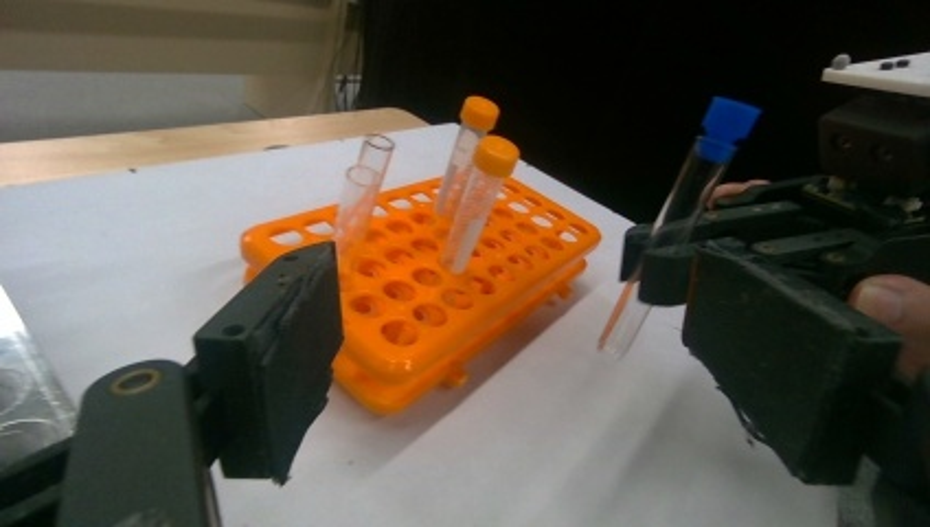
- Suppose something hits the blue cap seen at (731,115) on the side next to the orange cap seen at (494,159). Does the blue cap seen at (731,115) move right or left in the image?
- Right
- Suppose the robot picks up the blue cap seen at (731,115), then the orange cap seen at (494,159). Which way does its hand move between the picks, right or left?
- Left
